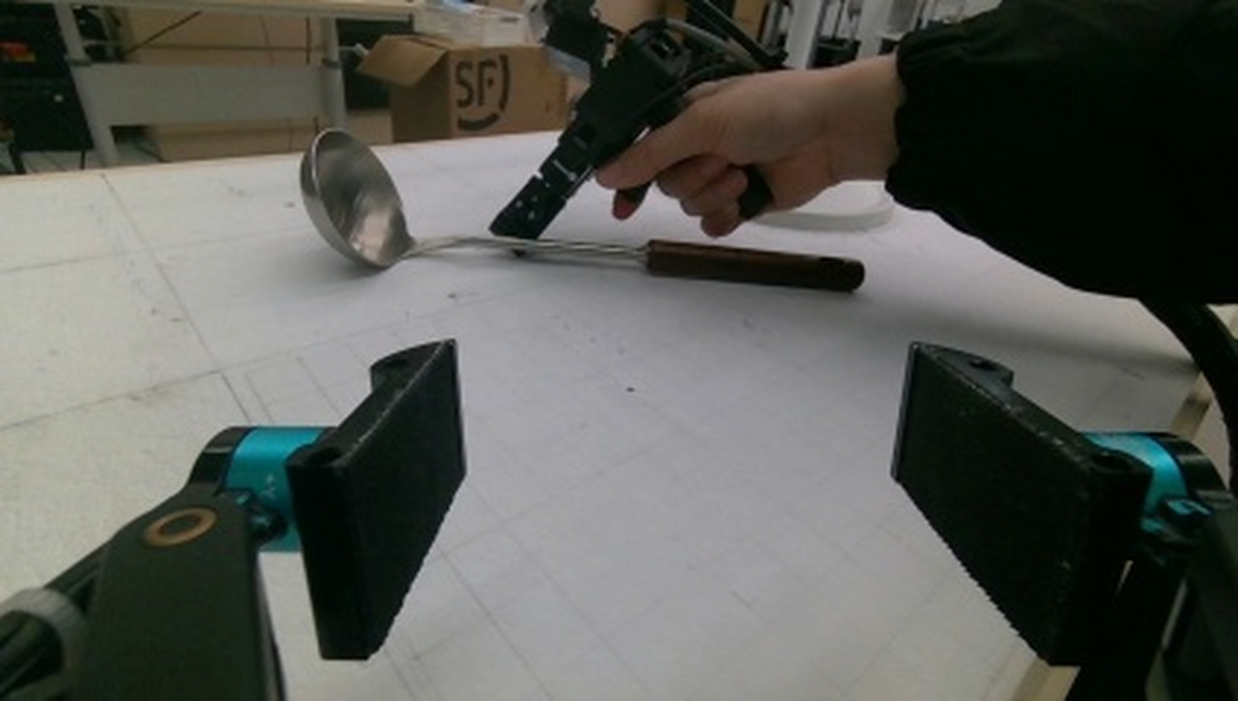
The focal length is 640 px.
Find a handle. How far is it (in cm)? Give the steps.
Position in the image: (675, 258)
Edge pixels: (645, 256), (863, 276)
Apparent span = √((863 − 645)² + (276 − 256)²) = 219 px
True span ≈ 12.7 cm
Depth = focal length × true span / apparent span = 640 × 12.7 / 219 = 37.1 cm
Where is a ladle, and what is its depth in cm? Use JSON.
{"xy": [348, 194], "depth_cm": 33.9}
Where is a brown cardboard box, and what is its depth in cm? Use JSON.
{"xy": [471, 92], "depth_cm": 176.8}
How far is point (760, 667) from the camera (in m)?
0.163
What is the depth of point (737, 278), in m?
0.359
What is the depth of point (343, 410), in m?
0.228
